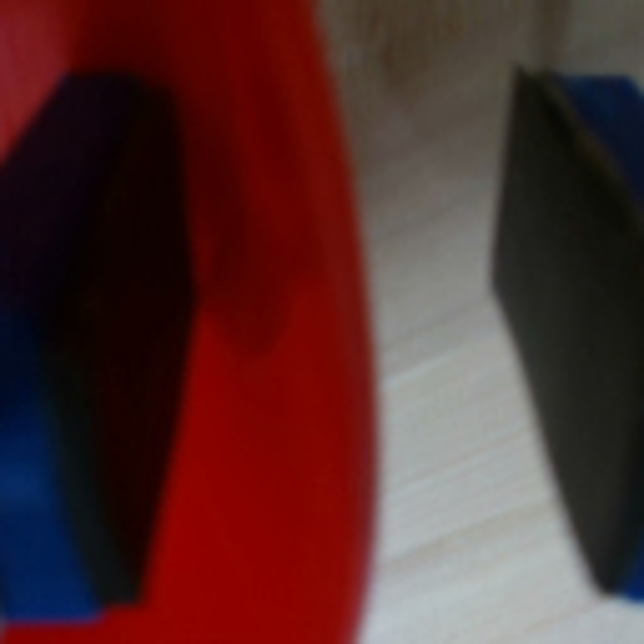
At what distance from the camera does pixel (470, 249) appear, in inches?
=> Estimated at 4.1 in.
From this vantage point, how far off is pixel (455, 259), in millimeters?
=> It's about 104 mm away.
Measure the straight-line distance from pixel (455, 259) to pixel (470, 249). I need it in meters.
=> Approximately 0.003 m.
